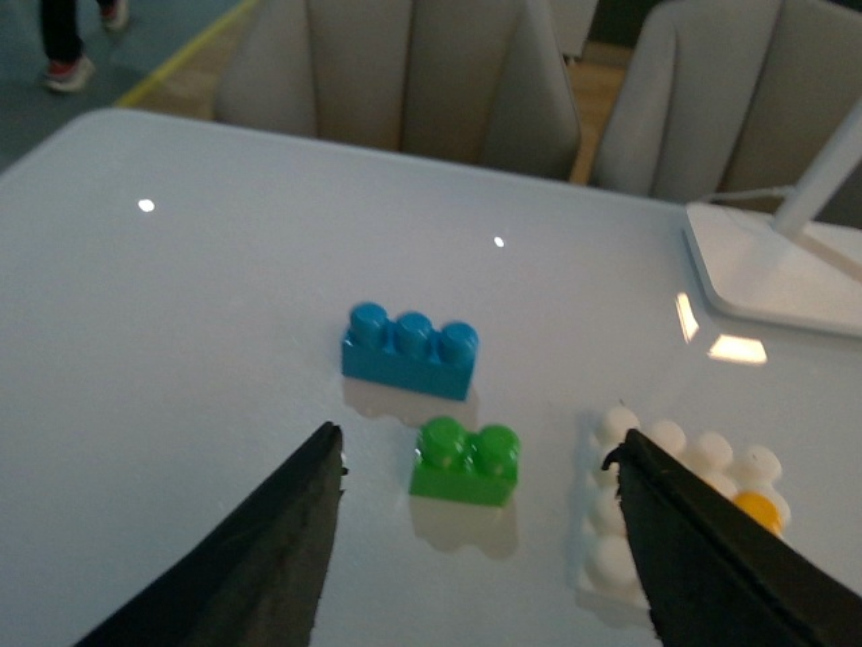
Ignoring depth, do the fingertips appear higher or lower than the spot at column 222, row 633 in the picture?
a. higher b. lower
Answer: a
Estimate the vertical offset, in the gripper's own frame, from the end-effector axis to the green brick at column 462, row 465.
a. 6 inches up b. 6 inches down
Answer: b
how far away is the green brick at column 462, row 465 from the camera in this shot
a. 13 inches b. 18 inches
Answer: a
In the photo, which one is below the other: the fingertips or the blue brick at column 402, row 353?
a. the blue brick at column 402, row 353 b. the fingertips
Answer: b
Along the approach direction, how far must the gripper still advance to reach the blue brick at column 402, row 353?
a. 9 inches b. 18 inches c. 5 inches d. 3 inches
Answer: a
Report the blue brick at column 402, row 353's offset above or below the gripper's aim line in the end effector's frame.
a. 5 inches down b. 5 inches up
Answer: a
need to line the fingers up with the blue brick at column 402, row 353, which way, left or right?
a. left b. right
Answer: a
